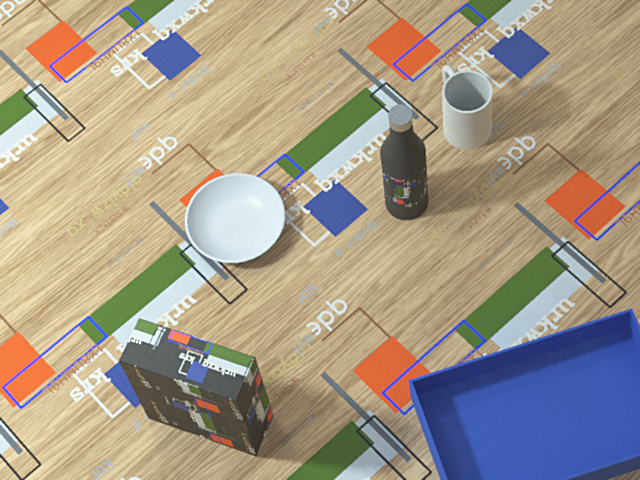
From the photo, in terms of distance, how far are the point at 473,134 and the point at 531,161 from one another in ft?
0.302

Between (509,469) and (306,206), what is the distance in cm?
46.7

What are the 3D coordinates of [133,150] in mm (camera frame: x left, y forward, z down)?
(266, 2286, -128)

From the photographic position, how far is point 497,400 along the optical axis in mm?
2067

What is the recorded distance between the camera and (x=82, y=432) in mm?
2099

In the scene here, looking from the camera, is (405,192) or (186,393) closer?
(186,393)

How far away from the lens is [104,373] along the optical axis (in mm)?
2134

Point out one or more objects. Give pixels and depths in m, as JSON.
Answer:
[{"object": "mug", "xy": [466, 98], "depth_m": 2.241}, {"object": "box", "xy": [198, 386], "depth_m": 1.898}]

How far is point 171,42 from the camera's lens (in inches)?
93.07

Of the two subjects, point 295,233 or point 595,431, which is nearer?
point 595,431

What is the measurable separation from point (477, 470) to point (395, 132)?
1.442 feet

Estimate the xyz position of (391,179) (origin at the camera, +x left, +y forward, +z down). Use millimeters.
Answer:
(-94, 2105, -79)

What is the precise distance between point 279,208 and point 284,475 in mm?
375

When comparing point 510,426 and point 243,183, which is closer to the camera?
point 510,426

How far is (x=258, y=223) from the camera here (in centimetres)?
221.1

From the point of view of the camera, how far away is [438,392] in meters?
2.079

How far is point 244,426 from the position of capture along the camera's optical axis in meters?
1.963

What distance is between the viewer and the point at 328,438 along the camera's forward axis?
6.780ft
